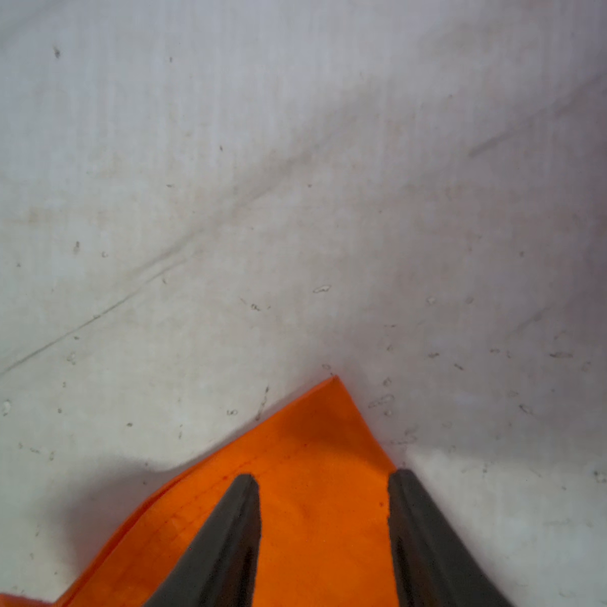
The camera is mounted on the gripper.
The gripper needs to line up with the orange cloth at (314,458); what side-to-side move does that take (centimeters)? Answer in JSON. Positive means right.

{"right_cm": -0.3}

